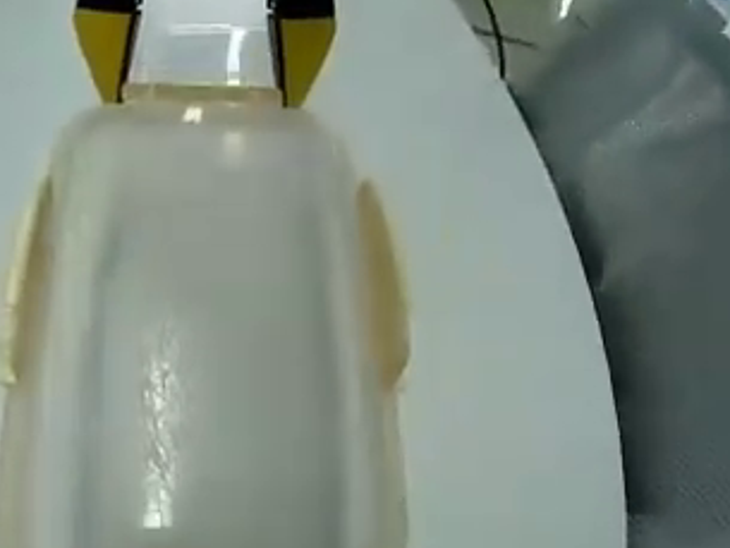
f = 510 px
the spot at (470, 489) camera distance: 21.7 cm
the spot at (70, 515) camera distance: 13.7 cm
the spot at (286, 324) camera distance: 19.4 cm
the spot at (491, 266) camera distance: 28.4 cm
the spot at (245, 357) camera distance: 18.4 cm
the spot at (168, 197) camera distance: 19.9 cm
